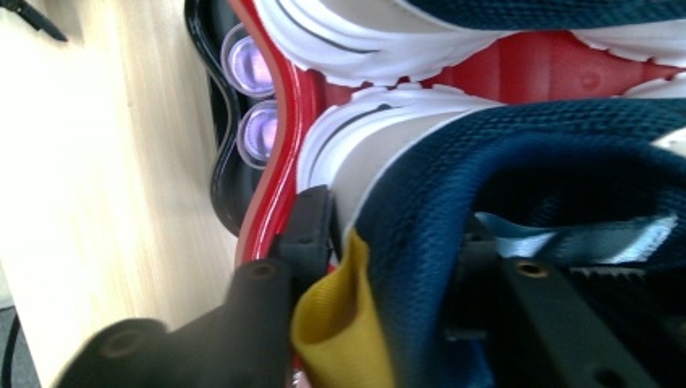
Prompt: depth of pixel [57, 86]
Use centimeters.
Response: The depth is 36.2 cm.

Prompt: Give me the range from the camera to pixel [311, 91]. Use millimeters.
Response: Somewhere near 144 mm.

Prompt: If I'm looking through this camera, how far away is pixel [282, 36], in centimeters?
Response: Depth: 12.5 cm.

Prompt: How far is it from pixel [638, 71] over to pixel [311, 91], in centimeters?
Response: Just about 13.2 cm.

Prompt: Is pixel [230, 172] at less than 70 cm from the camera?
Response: yes

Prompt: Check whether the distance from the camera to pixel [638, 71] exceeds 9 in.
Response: no

